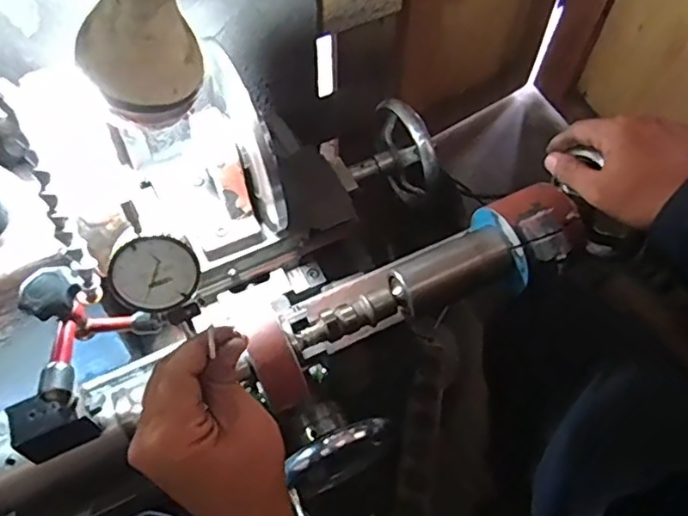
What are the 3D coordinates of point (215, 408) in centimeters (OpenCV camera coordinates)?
(-7.7, 9.0, 36.1)

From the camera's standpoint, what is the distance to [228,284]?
642 millimetres

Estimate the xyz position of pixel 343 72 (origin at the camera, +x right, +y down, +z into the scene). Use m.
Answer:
(-0.001, -0.305, 0.999)

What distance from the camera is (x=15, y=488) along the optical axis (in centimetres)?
41.3

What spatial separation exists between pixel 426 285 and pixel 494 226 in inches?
3.33

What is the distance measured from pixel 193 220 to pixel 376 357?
45.2 centimetres

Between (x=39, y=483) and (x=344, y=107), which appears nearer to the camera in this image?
(x=39, y=483)

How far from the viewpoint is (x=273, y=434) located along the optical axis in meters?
0.381

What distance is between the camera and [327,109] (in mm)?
1056

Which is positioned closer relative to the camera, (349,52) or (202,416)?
(202,416)

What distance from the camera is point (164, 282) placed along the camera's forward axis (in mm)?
399

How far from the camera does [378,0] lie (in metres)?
0.864

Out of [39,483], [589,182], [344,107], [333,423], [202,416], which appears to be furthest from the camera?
[344,107]

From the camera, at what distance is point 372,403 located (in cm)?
92.7

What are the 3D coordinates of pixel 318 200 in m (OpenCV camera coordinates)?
(-0.027, -0.062, 0.655)

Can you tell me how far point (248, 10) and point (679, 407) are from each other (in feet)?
2.128

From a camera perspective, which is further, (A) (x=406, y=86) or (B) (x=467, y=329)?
(A) (x=406, y=86)

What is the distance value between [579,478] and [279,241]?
0.377 m

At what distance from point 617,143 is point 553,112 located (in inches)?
46.11

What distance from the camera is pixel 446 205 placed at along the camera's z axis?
110.4cm

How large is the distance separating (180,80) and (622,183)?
13.09 inches

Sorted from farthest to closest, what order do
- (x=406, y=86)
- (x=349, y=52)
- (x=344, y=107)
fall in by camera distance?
(x=406, y=86)
(x=344, y=107)
(x=349, y=52)

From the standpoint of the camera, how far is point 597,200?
18.85 inches
